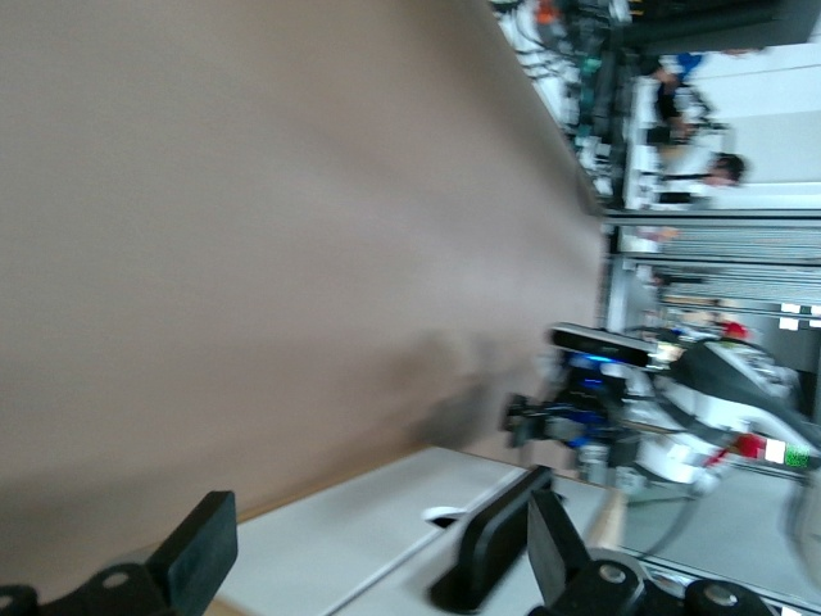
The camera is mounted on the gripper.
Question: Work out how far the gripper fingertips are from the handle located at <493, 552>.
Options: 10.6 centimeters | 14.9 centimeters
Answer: 14.9 centimeters

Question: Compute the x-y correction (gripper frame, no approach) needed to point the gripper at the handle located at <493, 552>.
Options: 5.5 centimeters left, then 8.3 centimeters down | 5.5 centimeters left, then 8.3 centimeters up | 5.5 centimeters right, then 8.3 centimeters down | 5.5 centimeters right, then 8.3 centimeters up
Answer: 5.5 centimeters right, then 8.3 centimeters down

